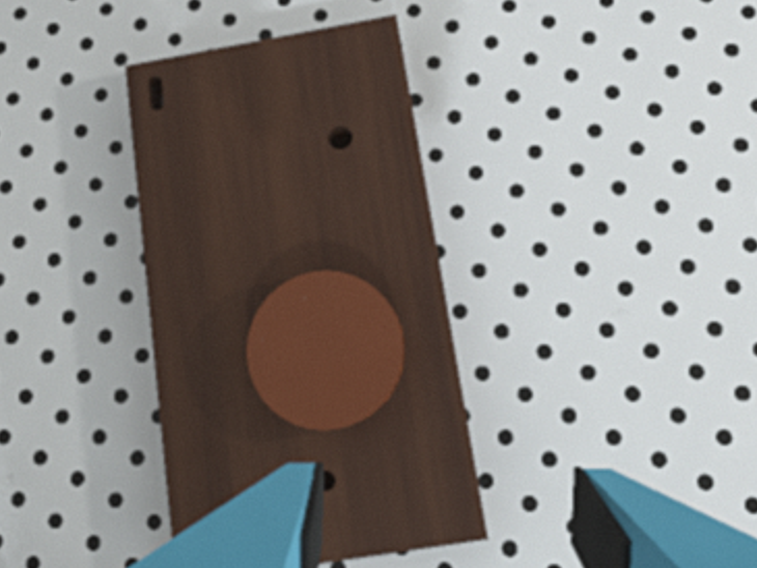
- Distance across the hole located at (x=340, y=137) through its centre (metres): 0.008
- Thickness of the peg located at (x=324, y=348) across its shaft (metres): 0.047
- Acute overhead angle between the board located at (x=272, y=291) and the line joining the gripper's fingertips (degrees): 80
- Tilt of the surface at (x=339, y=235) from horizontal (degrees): 0
